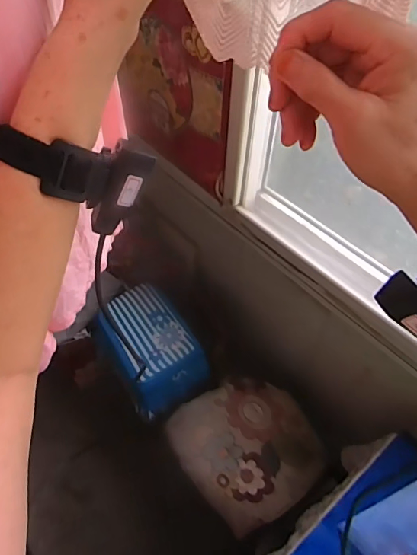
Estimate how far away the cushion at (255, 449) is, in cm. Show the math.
Opposite edges: (204, 393), (285, 513)
Real size ~ 39.8 cm
Size in pixels = sqrt((285 - 204)**2 + (513 - 393)**2) = 145 px
Focal length ~ 430 px
Depth = focal length * real size / size in pixels = 430 * 39.8 / 145 = 118.0 cm
